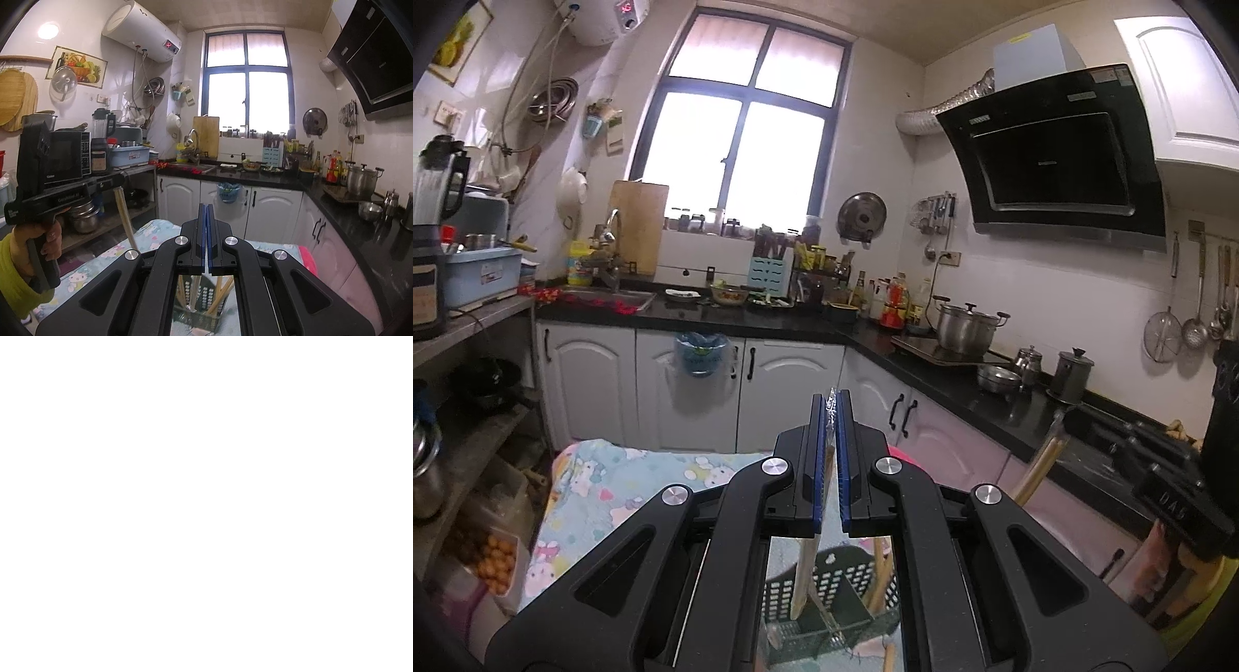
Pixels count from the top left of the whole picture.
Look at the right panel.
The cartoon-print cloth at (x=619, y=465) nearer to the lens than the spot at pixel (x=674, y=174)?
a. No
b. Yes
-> b
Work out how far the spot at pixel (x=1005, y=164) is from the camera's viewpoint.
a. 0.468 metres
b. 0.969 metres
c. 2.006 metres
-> b
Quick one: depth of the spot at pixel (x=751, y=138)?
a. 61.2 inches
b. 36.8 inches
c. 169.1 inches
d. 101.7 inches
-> a
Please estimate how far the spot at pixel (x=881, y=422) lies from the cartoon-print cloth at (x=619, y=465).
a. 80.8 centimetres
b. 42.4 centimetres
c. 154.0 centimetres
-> a
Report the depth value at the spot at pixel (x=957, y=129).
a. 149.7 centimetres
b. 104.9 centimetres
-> b
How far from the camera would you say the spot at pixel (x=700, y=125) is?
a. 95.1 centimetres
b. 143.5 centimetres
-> b
